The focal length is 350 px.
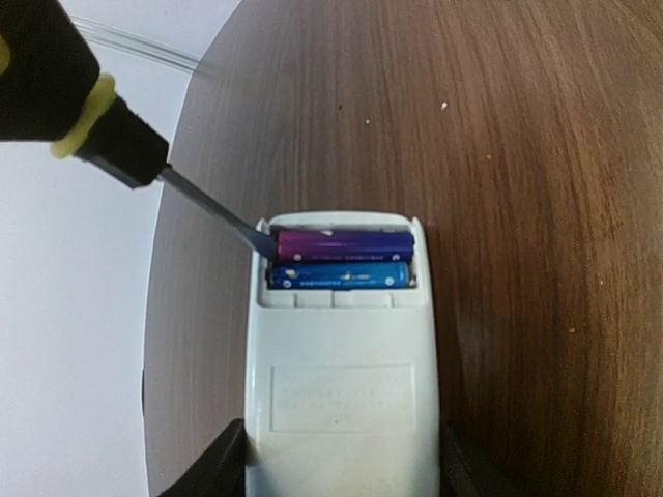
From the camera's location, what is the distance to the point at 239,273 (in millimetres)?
226

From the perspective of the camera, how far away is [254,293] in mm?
97

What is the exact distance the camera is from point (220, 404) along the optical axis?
0.225m

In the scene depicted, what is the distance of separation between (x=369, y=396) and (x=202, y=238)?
266 mm

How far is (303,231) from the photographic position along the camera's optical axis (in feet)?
0.344

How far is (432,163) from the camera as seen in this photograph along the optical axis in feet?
0.389

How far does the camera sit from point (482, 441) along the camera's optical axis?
8.7cm

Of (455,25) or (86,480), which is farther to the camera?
(86,480)

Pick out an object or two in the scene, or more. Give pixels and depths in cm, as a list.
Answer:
- remote control (342, 383): 8.6 cm

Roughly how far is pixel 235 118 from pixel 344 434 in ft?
0.985

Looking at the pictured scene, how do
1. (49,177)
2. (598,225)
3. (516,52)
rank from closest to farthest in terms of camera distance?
1. (598,225)
2. (516,52)
3. (49,177)

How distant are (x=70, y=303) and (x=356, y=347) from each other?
0.576 meters

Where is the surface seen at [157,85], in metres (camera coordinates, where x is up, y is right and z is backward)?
(0.366, -0.384, -0.603)

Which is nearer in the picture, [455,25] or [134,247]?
[455,25]

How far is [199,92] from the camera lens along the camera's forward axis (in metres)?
0.492

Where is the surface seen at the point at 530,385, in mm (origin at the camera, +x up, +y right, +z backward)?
(-34, 51, -80)

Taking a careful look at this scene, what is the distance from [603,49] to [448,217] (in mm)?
77

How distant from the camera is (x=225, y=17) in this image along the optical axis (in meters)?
0.547
